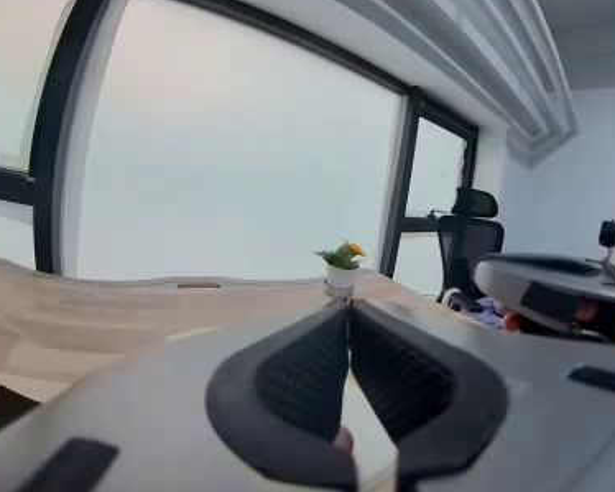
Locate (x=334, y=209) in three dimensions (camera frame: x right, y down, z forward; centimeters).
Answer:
(14.3, -19.1, 132.4)

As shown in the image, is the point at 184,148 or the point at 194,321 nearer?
the point at 194,321

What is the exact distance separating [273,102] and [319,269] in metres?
0.889

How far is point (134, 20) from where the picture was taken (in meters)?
0.636

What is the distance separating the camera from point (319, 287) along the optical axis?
34.38 inches

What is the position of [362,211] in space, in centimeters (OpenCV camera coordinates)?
(31.8, -19.4, 141.7)

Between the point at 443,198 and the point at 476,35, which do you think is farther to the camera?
the point at 443,198

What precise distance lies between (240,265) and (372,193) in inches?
32.75

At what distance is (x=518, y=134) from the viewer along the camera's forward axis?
1.712 metres

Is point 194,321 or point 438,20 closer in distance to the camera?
point 194,321

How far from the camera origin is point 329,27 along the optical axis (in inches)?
32.10

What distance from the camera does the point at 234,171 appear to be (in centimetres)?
103.5

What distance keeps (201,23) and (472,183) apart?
2.227 metres

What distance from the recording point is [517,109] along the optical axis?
1463mm

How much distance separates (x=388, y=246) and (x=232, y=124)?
111.8 cm

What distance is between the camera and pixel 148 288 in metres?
0.649

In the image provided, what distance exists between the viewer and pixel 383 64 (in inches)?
41.70
